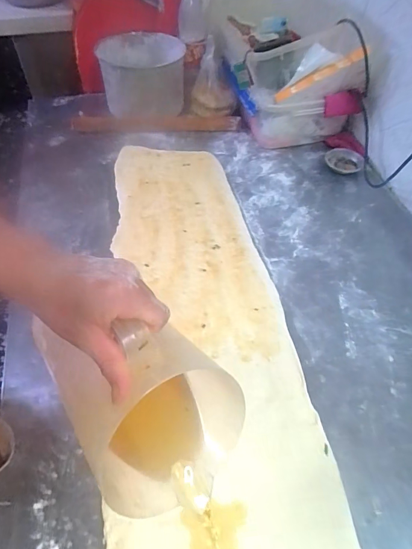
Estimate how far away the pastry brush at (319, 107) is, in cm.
77.8
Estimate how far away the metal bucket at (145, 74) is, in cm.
92.7
